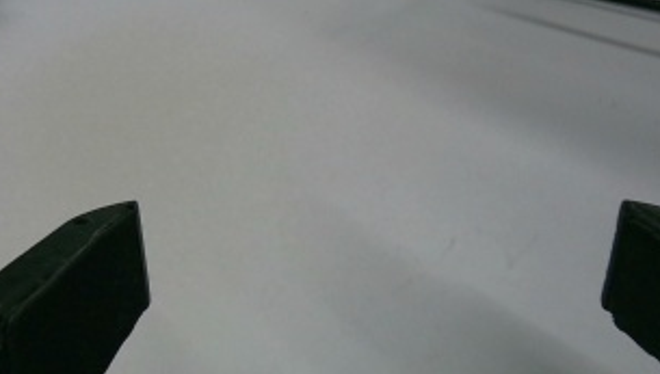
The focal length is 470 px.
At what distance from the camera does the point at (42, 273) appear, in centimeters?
6.5
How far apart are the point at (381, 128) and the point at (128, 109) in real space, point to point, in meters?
0.131
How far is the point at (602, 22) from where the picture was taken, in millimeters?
196
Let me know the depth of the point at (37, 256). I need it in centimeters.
6.9
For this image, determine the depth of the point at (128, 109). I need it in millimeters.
235
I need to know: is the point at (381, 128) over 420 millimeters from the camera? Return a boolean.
false
